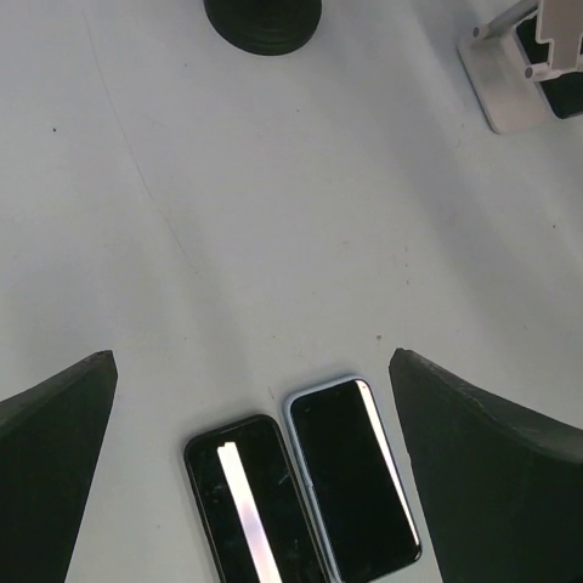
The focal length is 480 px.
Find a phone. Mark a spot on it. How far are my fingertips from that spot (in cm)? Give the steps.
Where the fingertips would meet: at (252, 351), depth ≈ 14.9 cm
Phone: at (363, 519), depth ≈ 36.2 cm
Forward = object depth - fingertip depth = 36.2 - 14.9 = 21.3 cm
Right of the fingertips ≈ 8.3 cm
Down from the fingertips ≈ 15.4 cm
Distance = √(forward² + right² + down²) = √(21.3² + 8.3² + 15.4²) = 27.6 cm
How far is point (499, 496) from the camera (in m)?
0.083
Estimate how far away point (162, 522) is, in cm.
34.3
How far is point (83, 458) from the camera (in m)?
0.122
